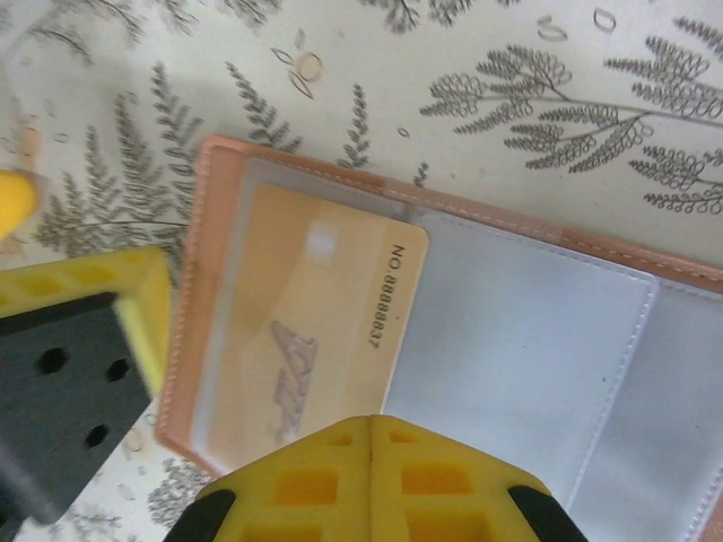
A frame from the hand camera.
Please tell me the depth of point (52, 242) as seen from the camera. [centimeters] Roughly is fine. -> 17
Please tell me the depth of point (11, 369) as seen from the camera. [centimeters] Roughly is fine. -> 8
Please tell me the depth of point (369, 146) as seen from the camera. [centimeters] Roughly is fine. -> 12
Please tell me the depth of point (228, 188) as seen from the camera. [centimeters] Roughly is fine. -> 13
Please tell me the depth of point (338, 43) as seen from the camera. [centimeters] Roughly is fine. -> 12
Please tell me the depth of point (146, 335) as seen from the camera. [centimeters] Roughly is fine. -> 11
